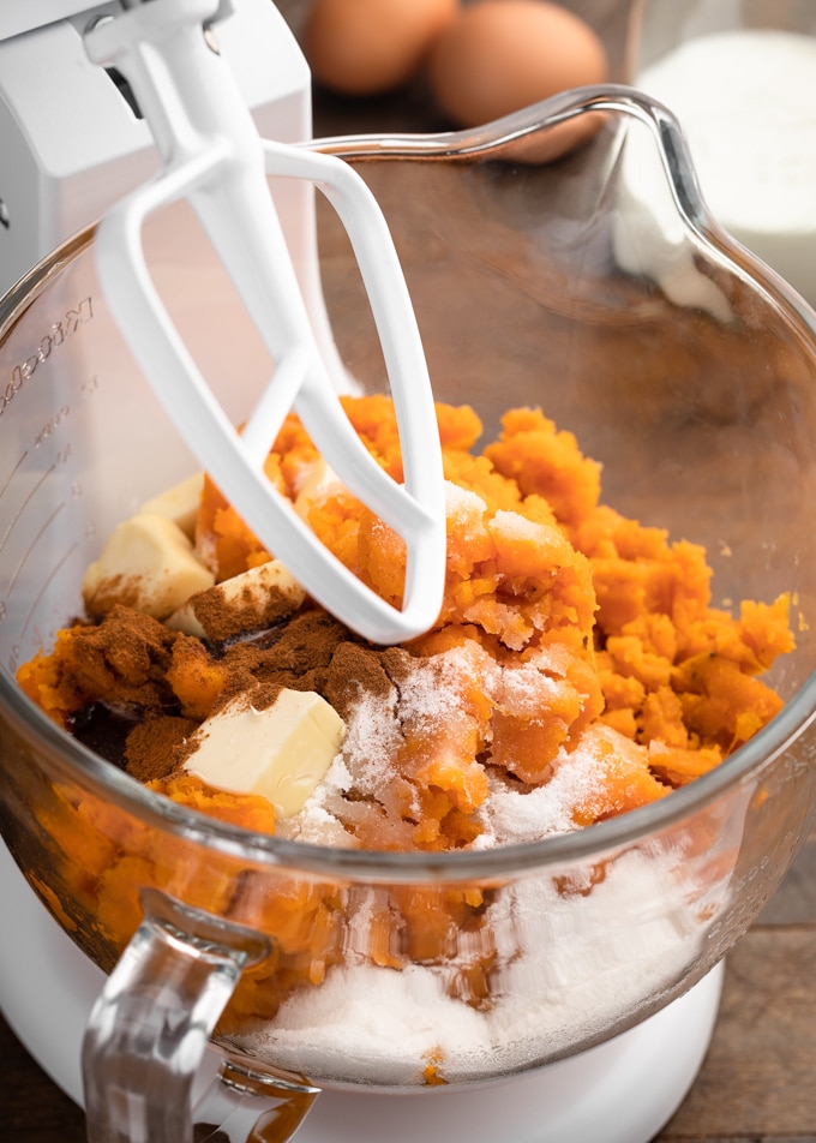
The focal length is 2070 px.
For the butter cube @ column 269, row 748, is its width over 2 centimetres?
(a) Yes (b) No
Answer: (a)
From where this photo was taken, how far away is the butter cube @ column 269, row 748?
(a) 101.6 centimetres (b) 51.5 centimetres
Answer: (b)
